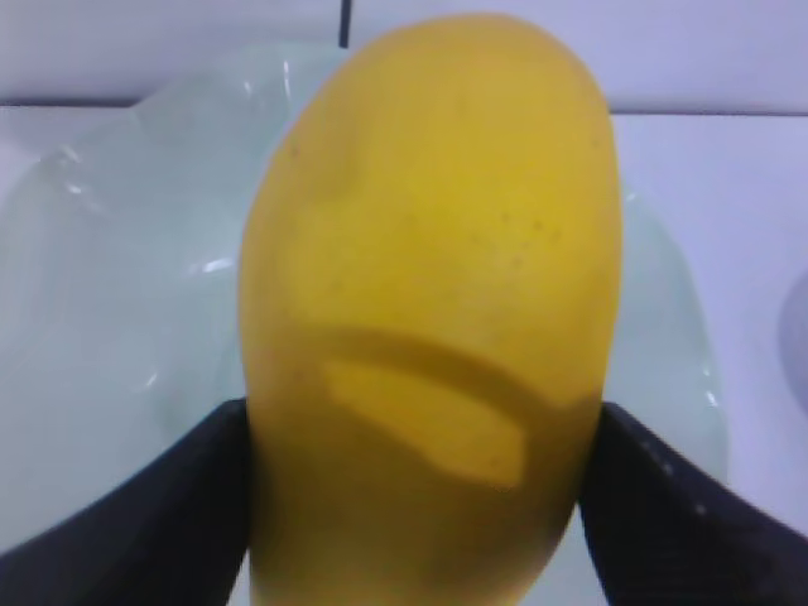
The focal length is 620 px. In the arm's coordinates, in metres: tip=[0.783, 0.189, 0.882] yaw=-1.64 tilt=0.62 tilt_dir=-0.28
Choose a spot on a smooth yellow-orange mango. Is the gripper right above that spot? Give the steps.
Smooth yellow-orange mango: pixel (423, 302)
Spot straight below the gripper: (416, 443)
Error right in the picture ≈ -0.006 m
Error up in the picture ≈ 0.020 m
Picture right, in the arm's axes = (cos(yaw), sin(yaw)) = (cos(-1.64), sin(-1.64)) = (-0.069, -0.998)
Picture up, in the arm's axes = (-sin(yaw), cos(yaw)) = (0.998, -0.069)
Move = error right × picture right + error up × picture up = -0.006 × (-0.069, -0.998) + 0.020 × (0.998, -0.069) = (0.020, 0.005) m
Target = tip + move = (0.783, 0.189) + (0.020, 0.005) = (0.803, 0.194) m
Length of the move = √(0.020² + 0.005²) = 0.021 m
Lined up (within 0.02 m)? 0.021 ≥ 0.02, so no
